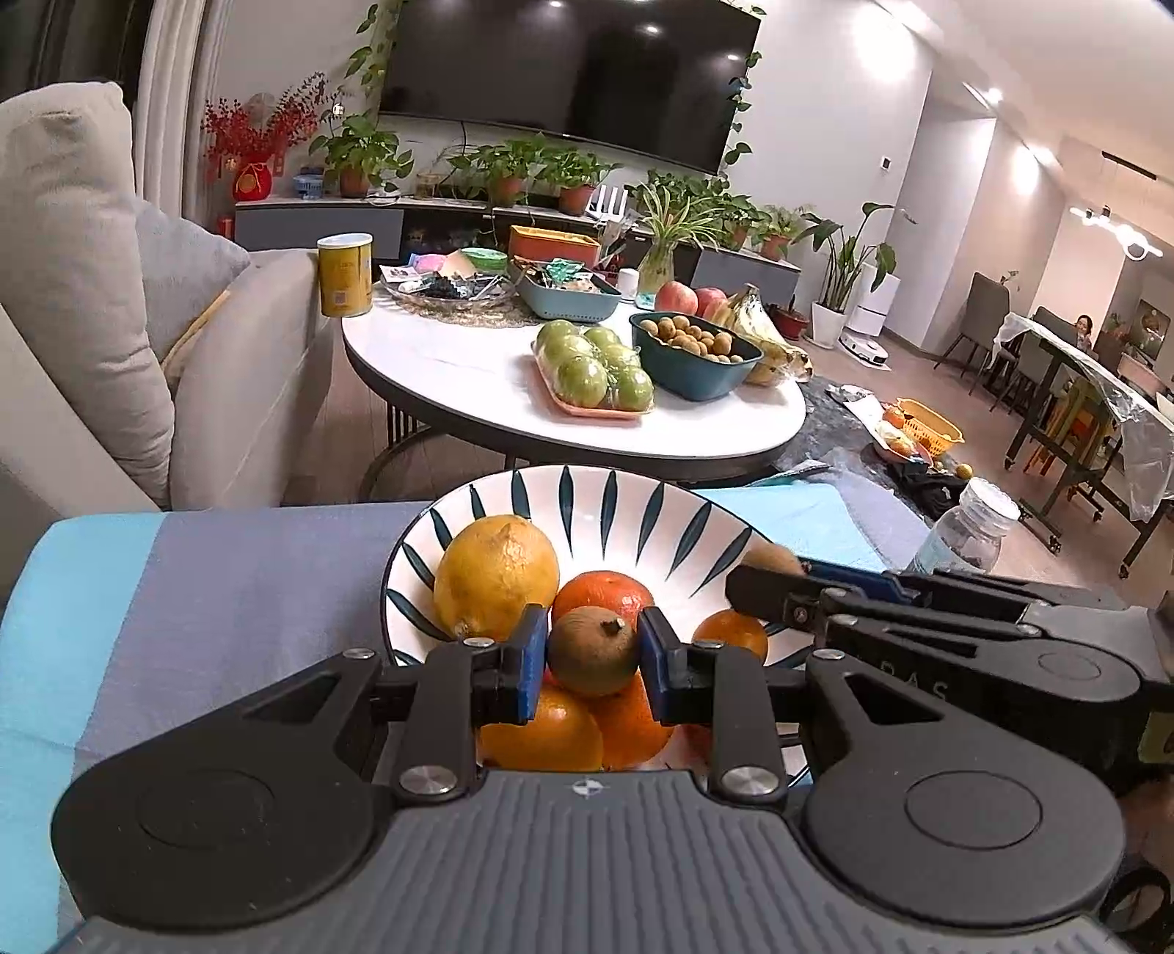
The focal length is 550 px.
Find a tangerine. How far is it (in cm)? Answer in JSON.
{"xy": [613, 591], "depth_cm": 20.0}
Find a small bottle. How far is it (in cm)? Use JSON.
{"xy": [968, 534], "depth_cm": 26.4}
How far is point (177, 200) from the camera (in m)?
1.385
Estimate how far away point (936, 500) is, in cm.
86.2
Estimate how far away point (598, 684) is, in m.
0.139
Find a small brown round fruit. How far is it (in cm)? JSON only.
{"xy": [593, 650], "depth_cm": 13.8}
